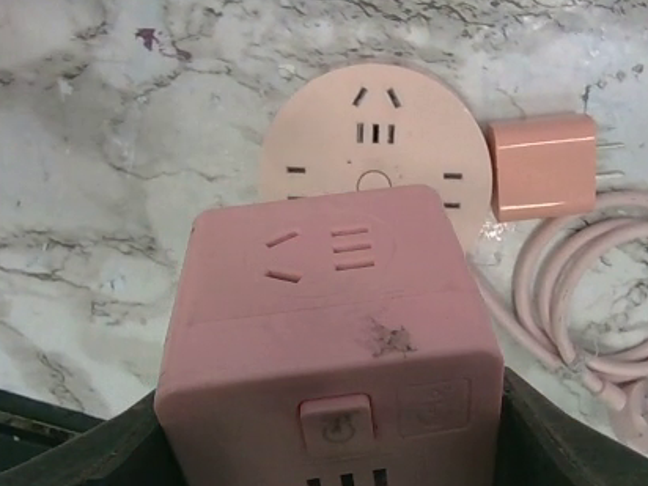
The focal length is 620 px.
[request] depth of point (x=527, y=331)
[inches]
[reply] 12.1 inches or so.
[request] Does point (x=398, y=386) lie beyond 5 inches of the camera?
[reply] no
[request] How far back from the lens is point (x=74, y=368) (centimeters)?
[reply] That's 34.8 centimeters.
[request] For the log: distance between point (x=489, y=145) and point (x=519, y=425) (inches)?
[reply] It comes to 7.2 inches.
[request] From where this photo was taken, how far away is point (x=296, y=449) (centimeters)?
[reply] It's 10.6 centimeters away.
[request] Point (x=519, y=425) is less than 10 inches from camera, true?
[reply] yes
